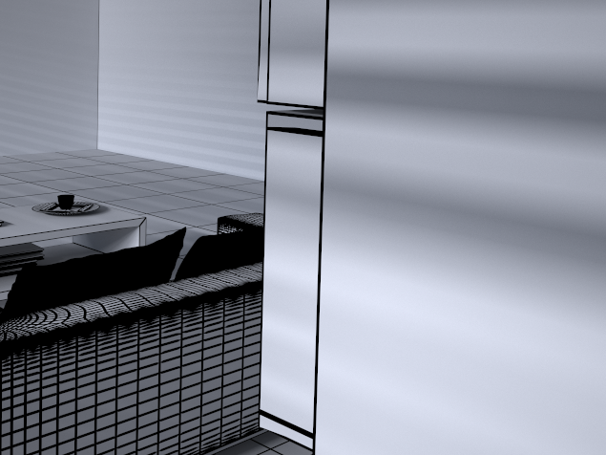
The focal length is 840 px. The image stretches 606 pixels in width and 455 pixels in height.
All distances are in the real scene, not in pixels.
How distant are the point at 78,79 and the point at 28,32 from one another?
0.79 meters

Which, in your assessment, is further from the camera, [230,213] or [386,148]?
[230,213]

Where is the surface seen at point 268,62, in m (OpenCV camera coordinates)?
(-0.04, -0.21, 1.05)

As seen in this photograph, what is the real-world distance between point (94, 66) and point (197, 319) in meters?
8.00

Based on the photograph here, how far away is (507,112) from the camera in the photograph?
1.97ft

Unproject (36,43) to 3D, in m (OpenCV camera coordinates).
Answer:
(-2.94, -2.03, 9.37)

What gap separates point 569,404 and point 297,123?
53 cm

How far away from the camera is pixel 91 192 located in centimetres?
728

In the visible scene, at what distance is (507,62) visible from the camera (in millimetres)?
594

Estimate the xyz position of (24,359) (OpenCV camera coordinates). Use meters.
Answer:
(-0.67, 0.31, 2.15)

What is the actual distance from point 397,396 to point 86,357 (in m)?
1.69

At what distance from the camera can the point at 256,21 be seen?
311 inches

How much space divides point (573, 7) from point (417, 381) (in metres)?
0.32

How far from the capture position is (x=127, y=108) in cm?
961

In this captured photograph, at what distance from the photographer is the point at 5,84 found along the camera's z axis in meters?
9.23

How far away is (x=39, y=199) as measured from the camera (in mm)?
6942

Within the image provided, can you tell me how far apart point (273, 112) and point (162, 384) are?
1.56 m

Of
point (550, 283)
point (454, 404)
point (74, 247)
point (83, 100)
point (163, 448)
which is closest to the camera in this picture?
point (550, 283)

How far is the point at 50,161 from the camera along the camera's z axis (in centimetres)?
908

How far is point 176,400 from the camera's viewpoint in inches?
98.6

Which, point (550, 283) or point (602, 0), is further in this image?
point (550, 283)

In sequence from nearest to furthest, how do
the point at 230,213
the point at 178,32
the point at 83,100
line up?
1. the point at 230,213
2. the point at 178,32
3. the point at 83,100
